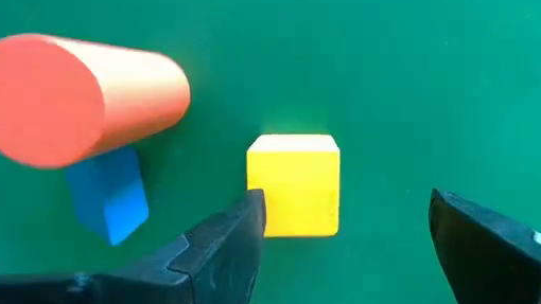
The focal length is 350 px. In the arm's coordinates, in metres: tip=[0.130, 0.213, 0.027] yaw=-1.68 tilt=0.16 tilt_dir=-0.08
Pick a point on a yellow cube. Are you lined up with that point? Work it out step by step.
Yellow cube: pixel (294, 185)
Going straight down, the gripper lands at: (346, 175)
Gap right in the picture: about -0.019 m
Gap up in the picture: about 0.005 m (measured parallel to the ground, though from here the point appears below the landing spot)
Picture right, in the arm's axes = (cos(yaw), sin(yaw)) = (cos(-1.68), sin(-1.68)) = (-0.109, -0.994)
Picture up, in the arm's axes = (-sin(yaw), cos(yaw)) = (0.994, -0.109)
Move = gap right * picture right + gap up * picture up = -0.019 * (-0.109, -0.994) + 0.005 * (0.994, -0.109) = (0.007, 0.018) m
New position = tip + move = (0.130, 0.213) + (0.007, 0.018) = (0.137, 0.231) m
Length of the move = sqrt(0.007^2 + 0.018^2) = 0.019 m
Lined up (within 0.02 m)? 0.019 < 0.02, so yes
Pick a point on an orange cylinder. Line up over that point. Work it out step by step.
Orange cylinder: pixel (79, 101)
Going straight down, the gripper lands at: (346, 175)
Gap right in the picture: about -0.063 m
Gap up in the picture: about 0.033 m
Picture right, in the arm's axes = (cos(yaw), sin(yaw)) = (cos(-1.68), sin(-1.68)) = (-0.109, -0.994)
Picture up, in the arm's axes = (-sin(yaw), cos(yaw)) = (0.994, -0.109)
Move = gap right * picture right + gap up * picture up = -0.063 * (-0.109, -0.994) + 0.033 * (0.994, -0.109) = (0.040, 0.059) m
New position = tip + move = (0.130, 0.213) + (0.040, 0.059) = (0.170, 0.272) m
Length of the move = sqrt(0.040^2 + 0.059^2) = 0.071 m
Lined up before moving (within 0.02 m)? 0.071 >= 0.02, so no
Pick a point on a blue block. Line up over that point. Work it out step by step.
Blue block: pixel (107, 195)
Going straight down, the gripper lands at: (346, 175)
Gap right in the picture: about -0.083 m
Gap up in the picture: about -0.001 m
Picture right, in the arm's axes = (cos(yaw), sin(yaw)) = (cos(-1.68), sin(-1.68)) = (-0.109, -0.994)
Picture up, in the arm's axes = (-sin(yaw), cos(yaw)) = (0.994, -0.109)
Move = gap right * picture right + gap up * picture up = -0.083 * (-0.109, -0.994) + (-0.001) * (0.994, -0.109) = (0.008, 0.083) m
New position = tip + move = (0.130, 0.213) + (0.008, 0.083) = (0.138, 0.296) m
Length of the move = sqrt(0.008^2 + 0.083^2) = 0.083 m
Lined up before moving (within 0.02 m)? 0.083 >= 0.02, so no
